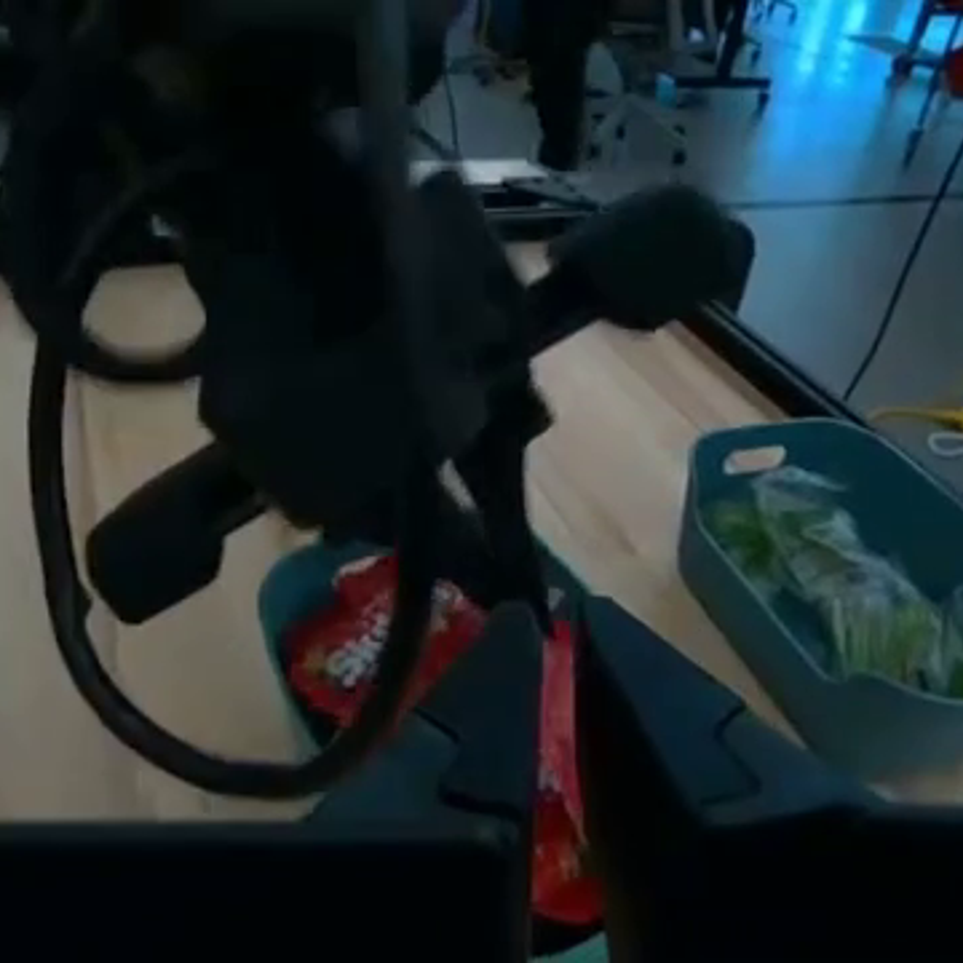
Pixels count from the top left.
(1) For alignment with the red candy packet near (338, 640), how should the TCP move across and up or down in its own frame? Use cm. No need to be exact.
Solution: To line the gripper up with the red candy packet near (338, 640) in its own frame, it should move 5 centimeters to the left and 9 centimeters down.
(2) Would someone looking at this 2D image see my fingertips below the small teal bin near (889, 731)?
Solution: No.
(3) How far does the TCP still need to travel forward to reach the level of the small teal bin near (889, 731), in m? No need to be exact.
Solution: The small teal bin near (889, 731) is 0.15 meters ahead.
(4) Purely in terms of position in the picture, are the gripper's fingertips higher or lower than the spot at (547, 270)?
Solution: In the picture, the gripper's fingertips appear lower than the spot at (547, 270).
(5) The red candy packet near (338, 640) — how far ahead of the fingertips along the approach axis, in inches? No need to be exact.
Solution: That'd be 6 inches.
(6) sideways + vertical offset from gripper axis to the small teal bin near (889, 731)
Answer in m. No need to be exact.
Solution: In the gripper frame, pointing the fingers straight at the small teal bin near (889, 731) calls for a shift of 0.14 meters to the right and 0.12 meters down.
